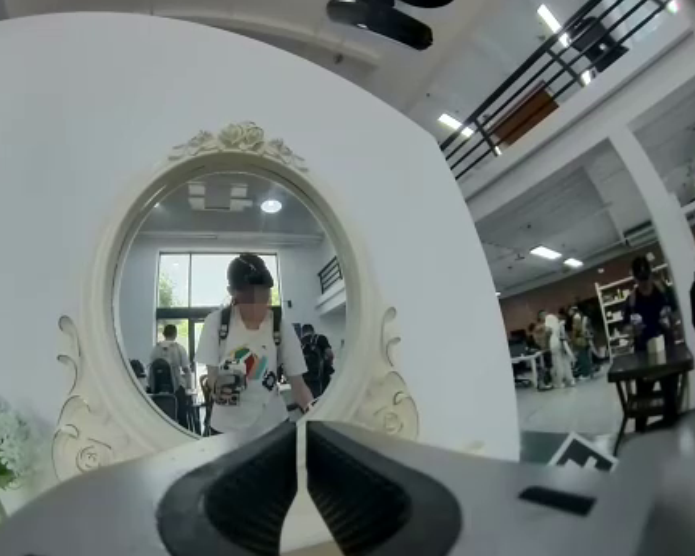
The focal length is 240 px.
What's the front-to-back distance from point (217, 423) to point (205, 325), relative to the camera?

55mm

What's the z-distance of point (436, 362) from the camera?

569mm

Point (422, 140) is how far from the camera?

1026mm

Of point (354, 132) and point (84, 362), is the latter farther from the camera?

no

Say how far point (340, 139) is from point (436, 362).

681mm

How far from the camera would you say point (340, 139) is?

698mm

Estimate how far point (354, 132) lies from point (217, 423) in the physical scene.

883mm

